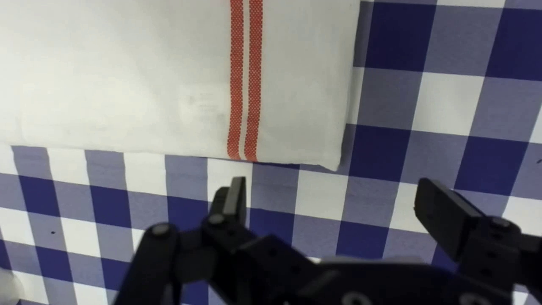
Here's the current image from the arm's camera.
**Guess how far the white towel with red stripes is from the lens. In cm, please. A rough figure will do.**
Approx. 24 cm.

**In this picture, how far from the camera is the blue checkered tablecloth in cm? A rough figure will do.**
Approx. 22 cm.

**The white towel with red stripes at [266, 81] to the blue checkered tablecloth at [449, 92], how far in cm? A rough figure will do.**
Approx. 13 cm.

